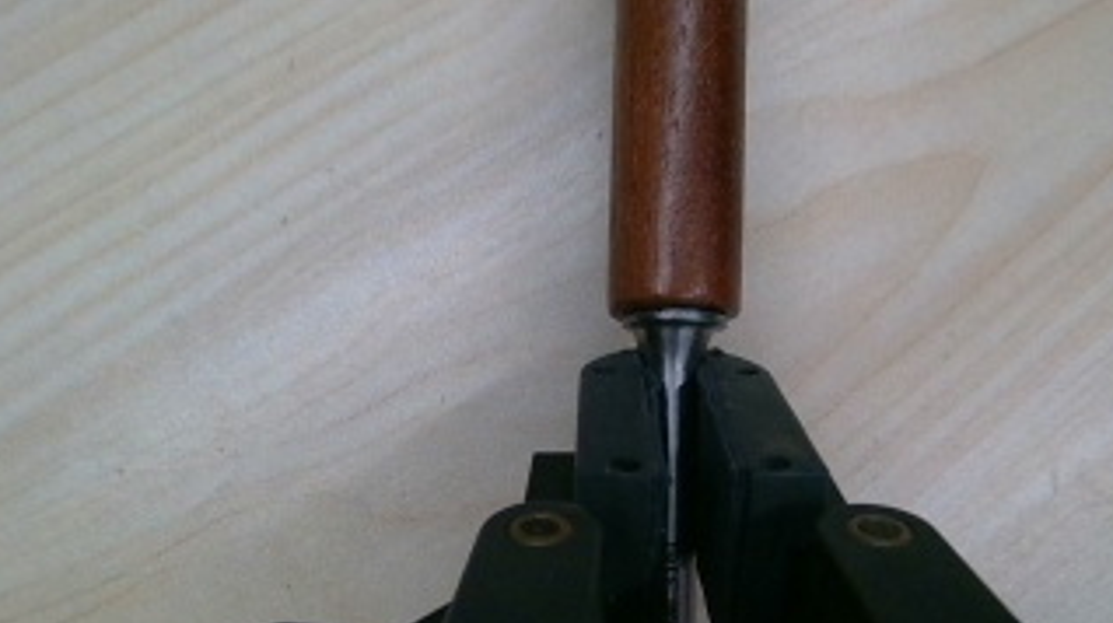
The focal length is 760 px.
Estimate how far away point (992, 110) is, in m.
0.129
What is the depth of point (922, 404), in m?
0.124
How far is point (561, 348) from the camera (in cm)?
12.4
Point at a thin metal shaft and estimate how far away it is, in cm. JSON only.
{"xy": [673, 334], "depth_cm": 9.6}
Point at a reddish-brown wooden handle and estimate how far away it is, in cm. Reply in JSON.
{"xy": [677, 54], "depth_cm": 9.2}
